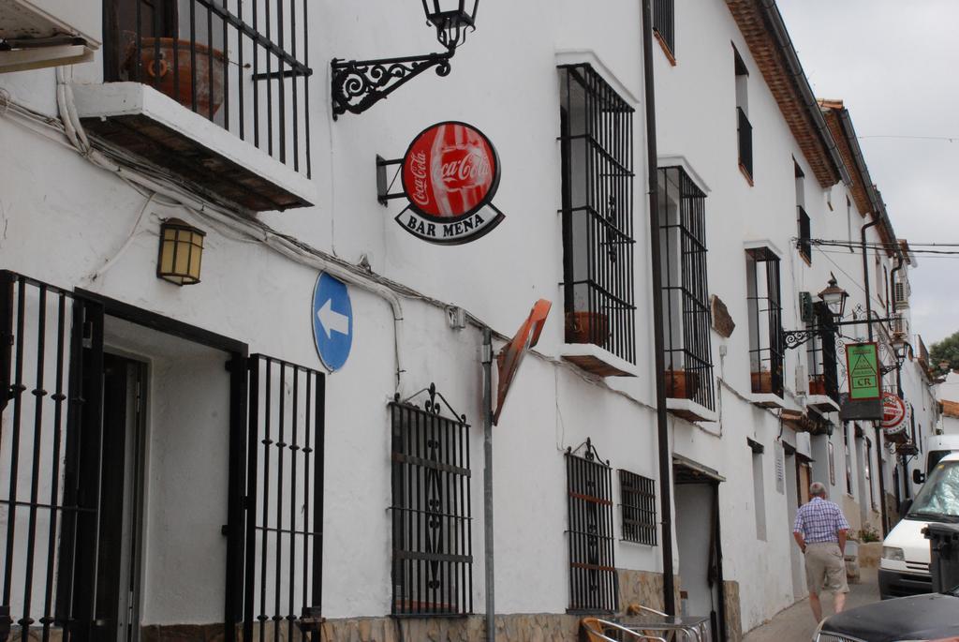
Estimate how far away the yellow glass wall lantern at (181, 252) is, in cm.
554.3
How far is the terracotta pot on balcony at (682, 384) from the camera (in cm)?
1261.7
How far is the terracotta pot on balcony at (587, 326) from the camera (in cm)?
1016.4
